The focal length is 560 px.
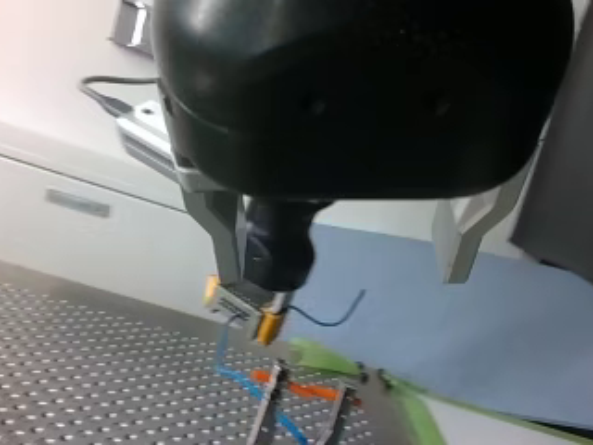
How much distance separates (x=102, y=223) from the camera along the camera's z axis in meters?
1.094

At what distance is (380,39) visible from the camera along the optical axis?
7.3 cm

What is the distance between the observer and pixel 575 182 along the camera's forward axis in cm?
118.8

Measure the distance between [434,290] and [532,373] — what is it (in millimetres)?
213

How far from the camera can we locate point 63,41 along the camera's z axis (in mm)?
1215

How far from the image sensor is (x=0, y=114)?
121.8 cm

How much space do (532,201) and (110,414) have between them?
108.9cm

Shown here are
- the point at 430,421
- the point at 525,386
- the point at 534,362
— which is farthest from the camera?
the point at 534,362

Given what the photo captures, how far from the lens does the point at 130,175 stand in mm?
1132

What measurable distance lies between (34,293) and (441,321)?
0.582 meters

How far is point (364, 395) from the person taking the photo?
0.604 m

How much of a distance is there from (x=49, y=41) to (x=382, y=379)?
100.5 centimetres

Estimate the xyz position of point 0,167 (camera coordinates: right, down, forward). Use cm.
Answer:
(-55.3, -10.2, 106.7)

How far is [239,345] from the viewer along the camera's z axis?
627mm

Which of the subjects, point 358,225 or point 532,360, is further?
point 358,225

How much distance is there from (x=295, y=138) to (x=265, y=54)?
0.044 feet

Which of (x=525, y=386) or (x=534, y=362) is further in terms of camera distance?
(x=534, y=362)

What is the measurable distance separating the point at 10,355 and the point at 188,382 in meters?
0.148

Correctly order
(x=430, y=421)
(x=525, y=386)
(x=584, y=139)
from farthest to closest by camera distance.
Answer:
(x=584, y=139)
(x=525, y=386)
(x=430, y=421)

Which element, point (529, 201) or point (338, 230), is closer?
point (338, 230)

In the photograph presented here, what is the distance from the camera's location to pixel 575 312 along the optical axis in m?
0.995

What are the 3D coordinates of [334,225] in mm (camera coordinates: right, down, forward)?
(82, 6, 1210)

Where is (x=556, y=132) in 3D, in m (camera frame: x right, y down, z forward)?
(0.567, -0.195, 1.233)
